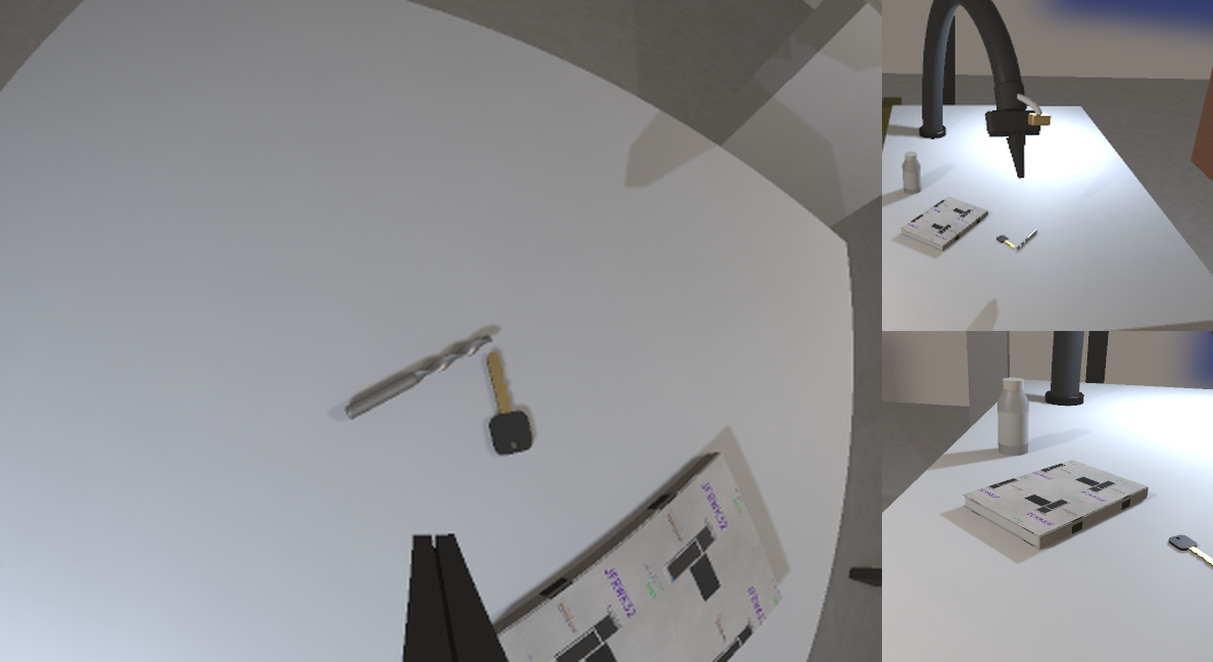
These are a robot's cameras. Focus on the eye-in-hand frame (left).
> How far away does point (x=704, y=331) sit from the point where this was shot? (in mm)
319 millimeters.
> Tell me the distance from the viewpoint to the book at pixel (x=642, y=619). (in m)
0.237 meters.
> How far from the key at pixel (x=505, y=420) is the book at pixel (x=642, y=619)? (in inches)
5.5 inches.
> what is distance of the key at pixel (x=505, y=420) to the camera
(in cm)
26.6 centimeters.
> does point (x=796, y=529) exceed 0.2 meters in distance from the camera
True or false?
True.
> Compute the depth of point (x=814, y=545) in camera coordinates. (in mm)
294 millimeters.
